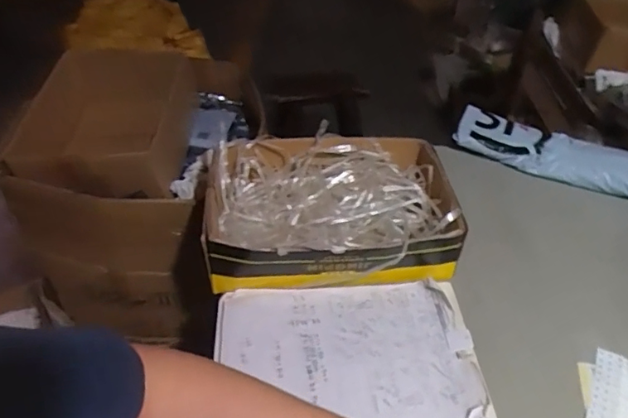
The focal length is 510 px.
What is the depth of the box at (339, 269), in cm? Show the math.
Edges: (202, 239), (467, 223)
Real size: about 39.8 cm
Size in pixels = sqrt((467 - 202)^2 + (239 - 223)^2) = 265 px
Depth = focal length * real size / size in pixels = 510 * 39.8 / 265 = 76.6 cm
